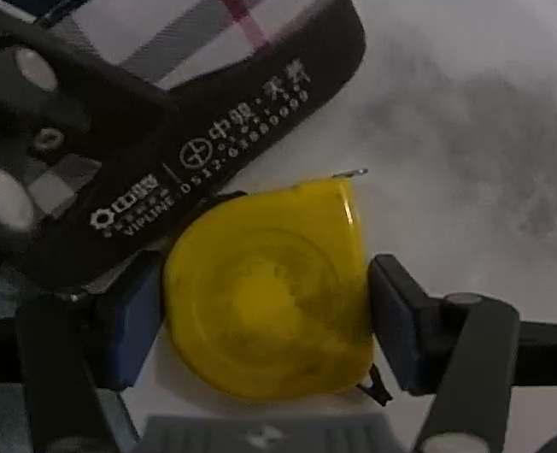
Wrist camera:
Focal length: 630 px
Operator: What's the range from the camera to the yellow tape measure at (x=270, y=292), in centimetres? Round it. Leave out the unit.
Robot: 14
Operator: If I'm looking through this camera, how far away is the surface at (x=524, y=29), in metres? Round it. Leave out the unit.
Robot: 0.17
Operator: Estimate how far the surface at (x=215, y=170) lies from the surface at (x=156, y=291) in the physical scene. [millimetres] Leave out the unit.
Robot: 31
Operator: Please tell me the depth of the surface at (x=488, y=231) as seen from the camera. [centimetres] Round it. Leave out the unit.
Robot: 18
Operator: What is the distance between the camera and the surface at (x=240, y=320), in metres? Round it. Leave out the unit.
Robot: 0.14
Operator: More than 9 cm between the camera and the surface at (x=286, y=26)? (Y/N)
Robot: Y
